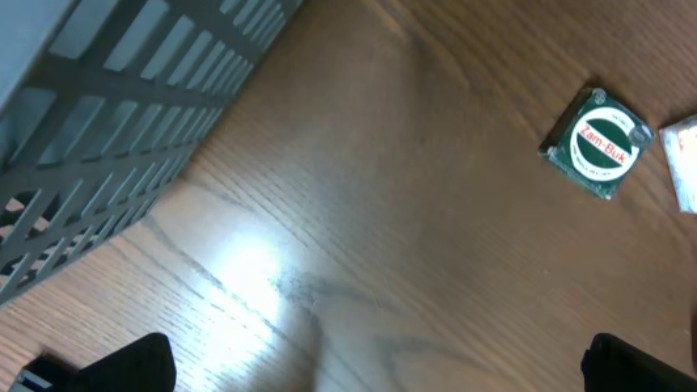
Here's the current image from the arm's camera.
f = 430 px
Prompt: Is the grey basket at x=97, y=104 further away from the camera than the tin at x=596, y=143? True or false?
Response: false

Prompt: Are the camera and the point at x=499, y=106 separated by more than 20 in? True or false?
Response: false

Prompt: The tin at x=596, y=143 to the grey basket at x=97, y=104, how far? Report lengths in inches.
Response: 12.7 in

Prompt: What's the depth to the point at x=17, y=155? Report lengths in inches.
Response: 5.0 in

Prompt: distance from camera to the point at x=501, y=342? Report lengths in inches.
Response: 14.2 in

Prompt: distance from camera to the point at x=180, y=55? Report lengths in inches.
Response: 7.1 in

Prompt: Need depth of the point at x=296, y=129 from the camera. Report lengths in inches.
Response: 13.5 in

